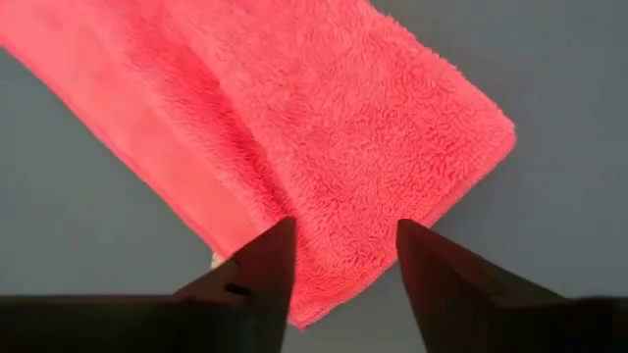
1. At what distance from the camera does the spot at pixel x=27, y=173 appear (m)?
0.202 meters from the camera.
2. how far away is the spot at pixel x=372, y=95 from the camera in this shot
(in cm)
14.1 centimeters from the camera.
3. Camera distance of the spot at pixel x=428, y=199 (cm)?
I'd say 13.5 centimeters.
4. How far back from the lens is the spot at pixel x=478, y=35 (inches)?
Somewhere near 5.5 inches.
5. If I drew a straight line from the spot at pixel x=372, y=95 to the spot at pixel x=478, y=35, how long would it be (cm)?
I get 5.3 centimeters.
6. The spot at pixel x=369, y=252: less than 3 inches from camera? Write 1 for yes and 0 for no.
0
